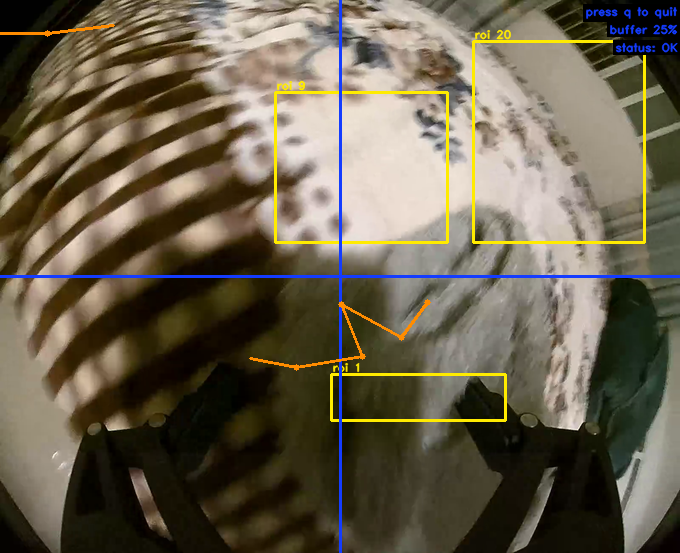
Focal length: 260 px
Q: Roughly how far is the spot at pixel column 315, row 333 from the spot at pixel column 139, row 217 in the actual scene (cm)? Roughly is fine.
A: Approx. 11 centimeters
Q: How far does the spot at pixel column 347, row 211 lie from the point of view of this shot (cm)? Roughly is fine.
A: Approx. 15 centimeters
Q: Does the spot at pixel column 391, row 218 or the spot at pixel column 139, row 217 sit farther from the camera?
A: The spot at pixel column 391, row 218
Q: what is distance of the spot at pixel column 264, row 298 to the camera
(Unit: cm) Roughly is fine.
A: Approx. 13 centimeters
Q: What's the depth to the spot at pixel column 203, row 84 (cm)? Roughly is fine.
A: Approx. 12 centimeters
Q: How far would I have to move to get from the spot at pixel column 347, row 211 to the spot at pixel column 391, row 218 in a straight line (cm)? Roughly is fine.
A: Approx. 3 centimeters
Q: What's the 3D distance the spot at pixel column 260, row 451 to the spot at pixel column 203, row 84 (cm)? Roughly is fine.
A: Approx. 23 centimeters
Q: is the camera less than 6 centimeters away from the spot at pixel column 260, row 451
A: No
